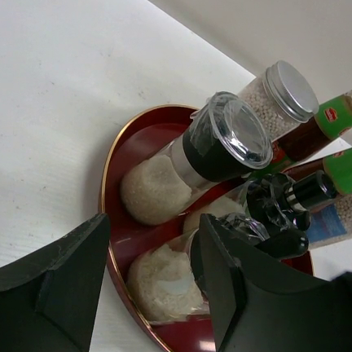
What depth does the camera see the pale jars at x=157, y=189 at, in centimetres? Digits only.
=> 26.7
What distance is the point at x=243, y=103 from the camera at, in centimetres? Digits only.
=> 23.9
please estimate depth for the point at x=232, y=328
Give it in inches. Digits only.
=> 3.3
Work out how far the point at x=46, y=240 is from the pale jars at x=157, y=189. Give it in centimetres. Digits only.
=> 9.7
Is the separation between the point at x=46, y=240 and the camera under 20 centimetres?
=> Nope.
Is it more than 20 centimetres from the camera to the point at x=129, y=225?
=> Yep.
